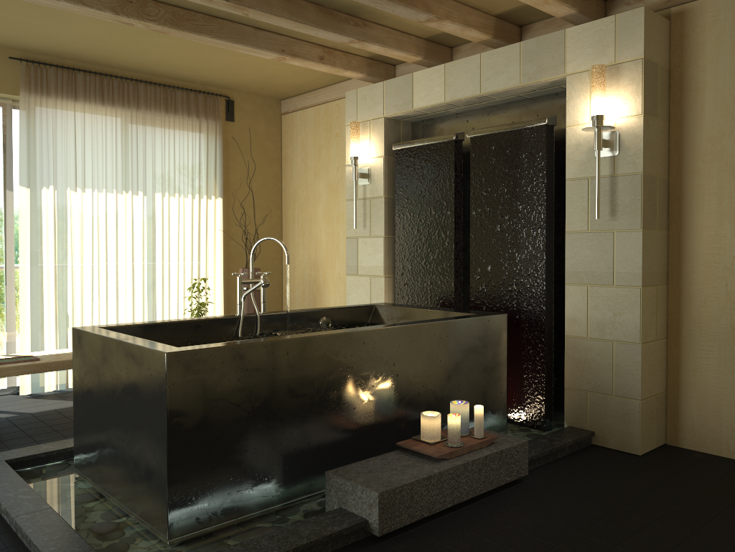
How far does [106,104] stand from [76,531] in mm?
3785

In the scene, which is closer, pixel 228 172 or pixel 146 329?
pixel 146 329

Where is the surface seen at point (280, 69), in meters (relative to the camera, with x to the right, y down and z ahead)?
(-0.74, -1.67, 5.40)

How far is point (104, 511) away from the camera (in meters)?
2.73

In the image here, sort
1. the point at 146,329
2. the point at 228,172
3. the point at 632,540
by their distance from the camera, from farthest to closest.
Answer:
the point at 228,172 → the point at 146,329 → the point at 632,540

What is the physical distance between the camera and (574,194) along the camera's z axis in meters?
3.73

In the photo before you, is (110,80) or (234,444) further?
(110,80)

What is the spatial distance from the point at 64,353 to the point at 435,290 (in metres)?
2.67

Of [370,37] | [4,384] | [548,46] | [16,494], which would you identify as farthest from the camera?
[4,384]

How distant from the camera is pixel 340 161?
582 cm

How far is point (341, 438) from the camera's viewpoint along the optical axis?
293 cm

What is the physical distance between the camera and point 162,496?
2.40 meters

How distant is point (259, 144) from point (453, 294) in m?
2.88

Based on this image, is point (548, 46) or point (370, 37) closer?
point (548, 46)

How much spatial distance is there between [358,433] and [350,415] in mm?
105

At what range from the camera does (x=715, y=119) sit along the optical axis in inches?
136

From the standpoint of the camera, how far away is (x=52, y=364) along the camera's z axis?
419cm

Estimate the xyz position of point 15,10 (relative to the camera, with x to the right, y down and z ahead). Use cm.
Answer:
(-224, -163, 406)

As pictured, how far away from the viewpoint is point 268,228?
21.0 feet

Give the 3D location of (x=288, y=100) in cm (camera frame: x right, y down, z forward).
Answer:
(-79, -166, 639)

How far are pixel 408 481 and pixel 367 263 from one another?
2.70 metres

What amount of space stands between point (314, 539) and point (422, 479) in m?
0.52

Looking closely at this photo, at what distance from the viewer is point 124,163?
5.40 m
